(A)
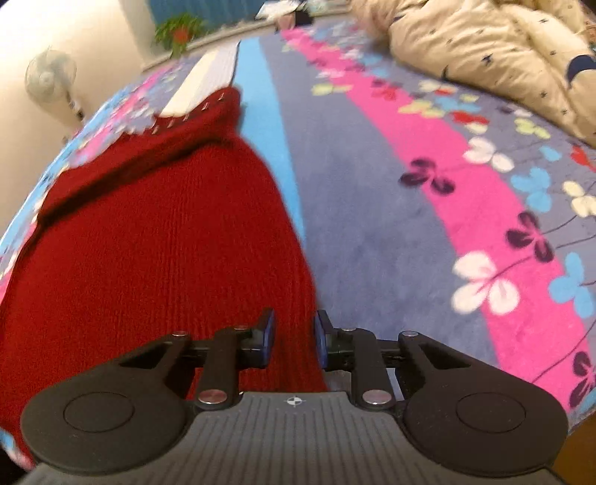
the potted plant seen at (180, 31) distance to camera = 150 cm
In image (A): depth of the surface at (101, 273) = 26 cm
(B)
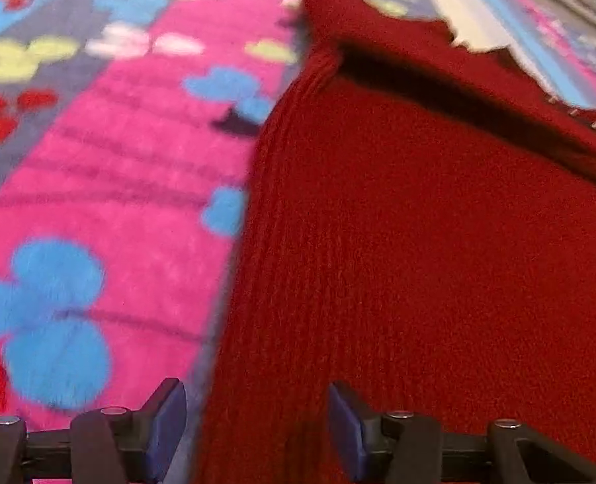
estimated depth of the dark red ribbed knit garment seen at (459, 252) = 27 cm
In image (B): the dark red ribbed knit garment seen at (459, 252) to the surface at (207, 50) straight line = 23 cm
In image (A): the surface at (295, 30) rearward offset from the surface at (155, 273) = 88 cm
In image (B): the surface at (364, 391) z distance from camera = 18 cm
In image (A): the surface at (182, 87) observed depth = 76 cm
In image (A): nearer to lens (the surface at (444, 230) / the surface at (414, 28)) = the surface at (444, 230)
